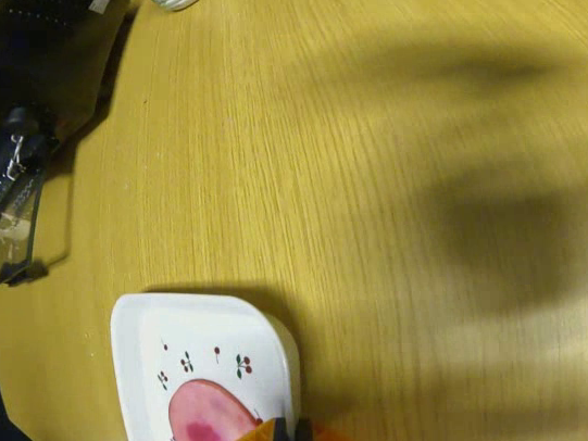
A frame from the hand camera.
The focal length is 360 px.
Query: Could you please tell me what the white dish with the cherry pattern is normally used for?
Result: Holding or serving food
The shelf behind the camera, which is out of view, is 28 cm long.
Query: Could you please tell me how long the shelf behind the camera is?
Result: The shelf behind the camera is 28 cm long.
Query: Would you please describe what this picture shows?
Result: A white dish decorated with small cherries and holding a pink item sits on a light wooden surface, with a dark object at the upper left and orange gripper tips at the bottom edge.
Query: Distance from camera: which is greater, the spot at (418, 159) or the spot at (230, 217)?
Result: The spot at (230, 217) is the farther one.
